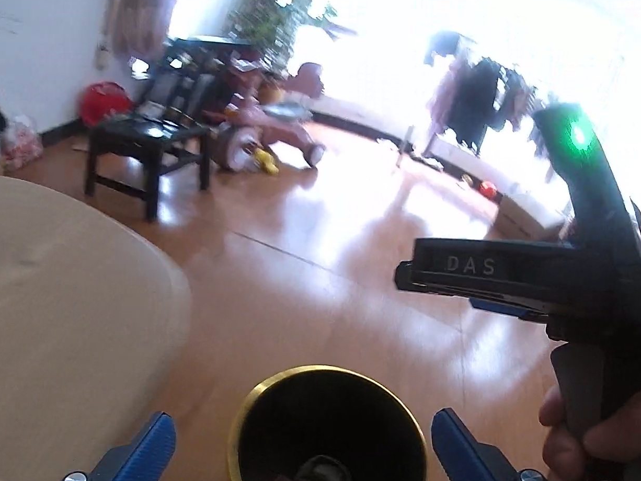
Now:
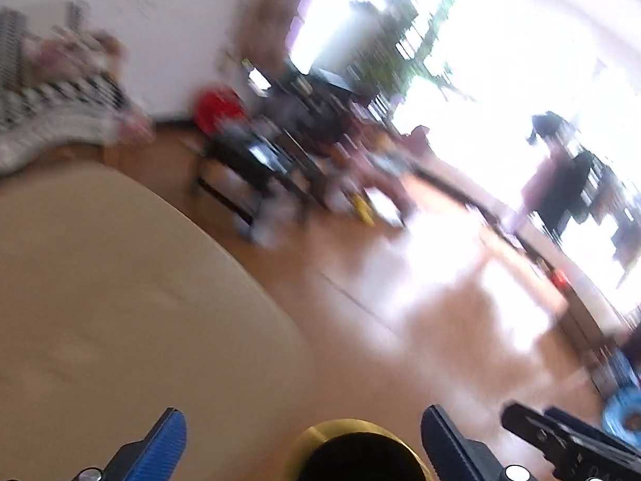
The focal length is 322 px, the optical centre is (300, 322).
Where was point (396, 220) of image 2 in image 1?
[304, 164]
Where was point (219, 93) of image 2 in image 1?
[101, 88]
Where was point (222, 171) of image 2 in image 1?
[119, 162]
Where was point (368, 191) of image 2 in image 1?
[269, 142]
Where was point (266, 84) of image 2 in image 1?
[145, 66]
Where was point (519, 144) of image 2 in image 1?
[417, 67]
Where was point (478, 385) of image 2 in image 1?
[433, 305]
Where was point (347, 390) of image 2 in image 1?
[295, 344]
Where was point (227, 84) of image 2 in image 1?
[109, 80]
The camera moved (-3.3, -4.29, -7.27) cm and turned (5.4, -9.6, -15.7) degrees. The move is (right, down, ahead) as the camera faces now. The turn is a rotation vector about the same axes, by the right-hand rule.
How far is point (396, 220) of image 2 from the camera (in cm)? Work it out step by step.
In image 1: (304, 164)
Lens distortion: too large to triangulate
Estimated depth ≈ 173.8 cm
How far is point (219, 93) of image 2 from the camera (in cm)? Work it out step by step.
In image 1: (101, 88)
Lens distortion: too large to triangulate
Estimated depth ≈ 171.9 cm
